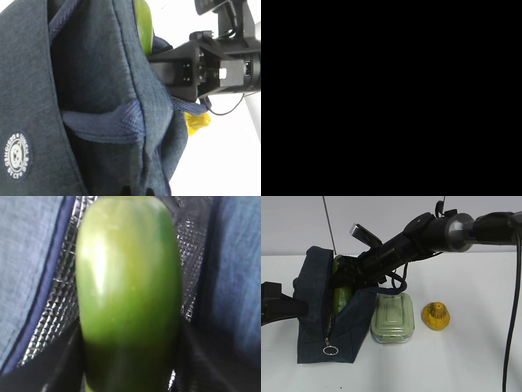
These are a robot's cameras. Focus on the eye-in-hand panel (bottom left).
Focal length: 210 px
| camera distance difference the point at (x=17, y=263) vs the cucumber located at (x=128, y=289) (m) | 0.046 |
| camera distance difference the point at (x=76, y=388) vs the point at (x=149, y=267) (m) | 0.022 |
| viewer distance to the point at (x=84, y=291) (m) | 0.085 |
